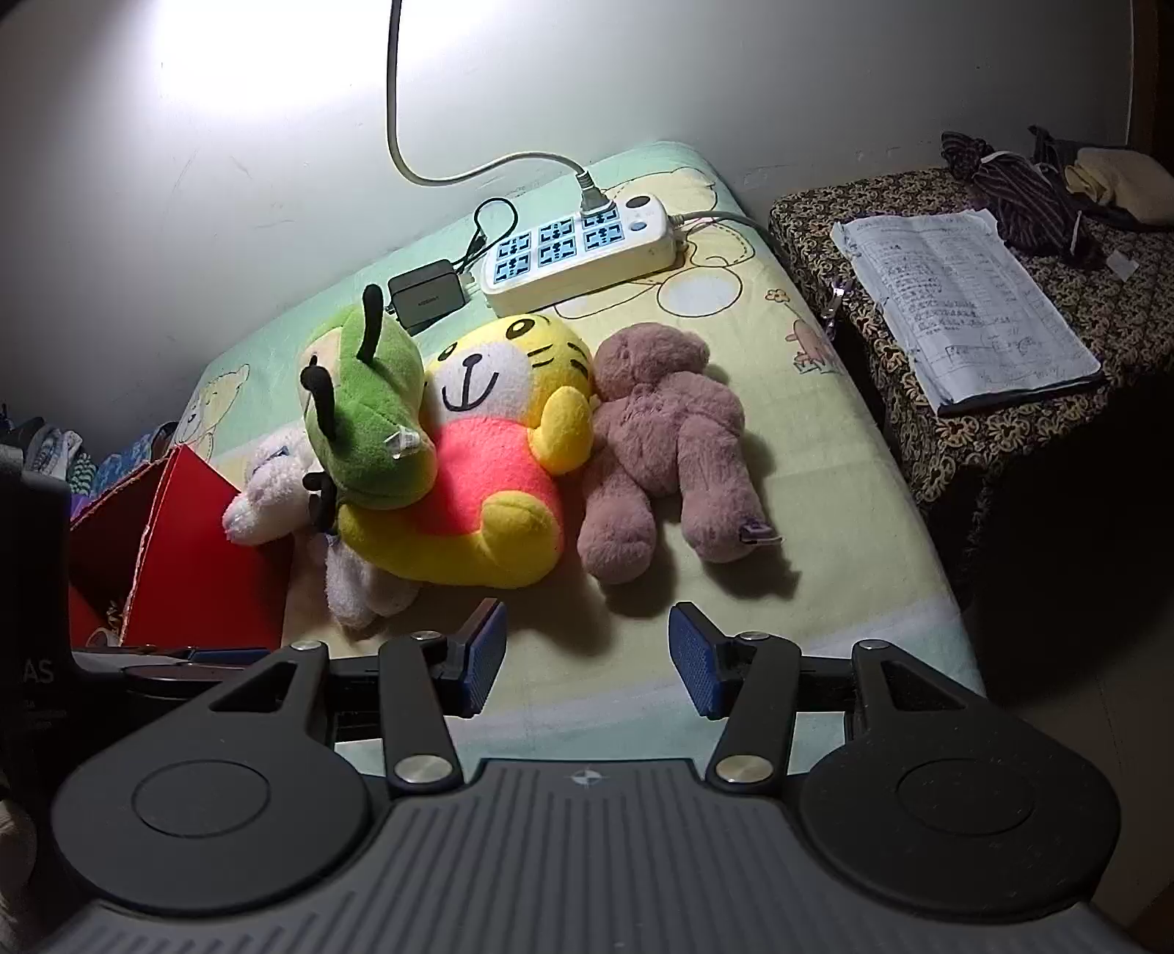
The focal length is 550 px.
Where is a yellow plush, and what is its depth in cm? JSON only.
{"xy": [507, 412], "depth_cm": 29.6}
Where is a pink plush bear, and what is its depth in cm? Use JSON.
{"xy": [666, 422], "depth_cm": 28.4}
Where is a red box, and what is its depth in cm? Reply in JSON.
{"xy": [152, 551], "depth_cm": 25.3}
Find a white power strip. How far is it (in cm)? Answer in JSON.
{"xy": [552, 263], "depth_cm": 43.0}
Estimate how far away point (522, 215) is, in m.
0.577
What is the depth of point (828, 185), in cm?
64.2
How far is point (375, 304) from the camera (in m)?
0.250
